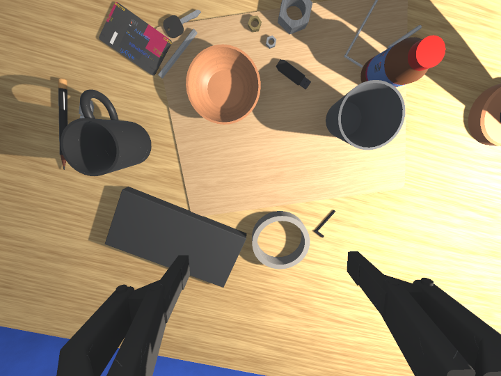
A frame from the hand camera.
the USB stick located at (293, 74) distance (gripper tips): 28.1 cm
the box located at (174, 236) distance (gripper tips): 26.9 cm
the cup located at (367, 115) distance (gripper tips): 28.9 cm
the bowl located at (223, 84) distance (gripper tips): 27.9 cm
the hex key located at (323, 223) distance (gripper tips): 27.3 cm
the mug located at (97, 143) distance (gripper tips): 31.2 cm
